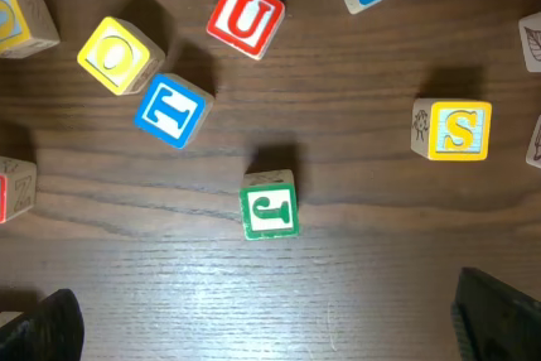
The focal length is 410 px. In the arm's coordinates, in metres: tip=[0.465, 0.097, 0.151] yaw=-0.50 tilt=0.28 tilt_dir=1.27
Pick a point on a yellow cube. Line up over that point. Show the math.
Yellow cube: at (13, 28)
Spot straight below the gripper: (269, 191)
Error right in the picture ~ -0.134 m
Error up in the picture ~ 0.085 m
Picture right, in the arm's axes = (cos(yaw), sin(yaw)) = (cos(-0.50), sin(-0.50)) = (0.878, -0.479)
Picture up, in the arm's axes = (-sin(yaw), cos(yaw)) = (0.479, 0.878)
Move = error right * picture right + error up * picture up = -0.134 * (0.878, -0.479) + 0.085 * (0.479, 0.878) = (-0.077, 0.139) m
Goal = tip + move = (0.465, 0.097) + (-0.077, 0.139) = (0.388, 0.236) m
Length of the move = sqrt((-0.077)**2 + 0.139**2) = 0.159 m
Lined up before moving (within 0.02 m)? 0.159 >= 0.02, so no
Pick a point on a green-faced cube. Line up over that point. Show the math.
Green-faced cube: at (267, 197)
Spot straight below the gripper: (269, 191)
Error right in the picture ~ -0.002 m
Error up in the picture ~ -0.003 m
Picture right, in the arm's axes = (cos(yaw), sin(yaw)) = (cos(-0.50), sin(-0.50)) = (0.878, -0.479)
Picture up, in the arm's axes = (-sin(yaw), cos(yaw)) = (0.479, 0.878)
Move = error right * picture right + error up * picture up = -0.002 * (0.878, -0.479) + (-0.003) * (0.479, 0.878) = (-0.003, -0.002) m
Goal = tip + move = (0.465, 0.097) + (-0.003, -0.002) = (0.462, 0.095) m
Length of the move = sqrt((-0.003)**2 + (-0.002)**2) = 0.004 m
Lined up before moving (within 0.02 m)? 0.004 < 0.02, so yes
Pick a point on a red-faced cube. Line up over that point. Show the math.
Red-faced cube: at (249, 14)
Spot straight below the gripper: (269, 191)
Error right in the picture ~ -0.012 m
Error up in the picture ~ 0.090 m
Picture right, in the arm's axes = (cos(yaw), sin(yaw)) = (cos(-0.50), sin(-0.50)) = (0.878, -0.479)
Picture up, in the arm's axes = (-sin(yaw), cos(yaw)) = (0.479, 0.878)
Move = error right * picture right + error up * picture up = -0.012 * (0.878, -0.479) + 0.090 * (0.479, 0.878) = (0.033, 0.085) m
Goal = tip + move = (0.465, 0.097) + (0.033, 0.085) = (0.498, 0.182) m
Length of the move = sqrt(0.033**2 + 0.085**2) = 0.091 m
Lined up before moving (within 0.02 m)? 0.091 >= 0.02, so no
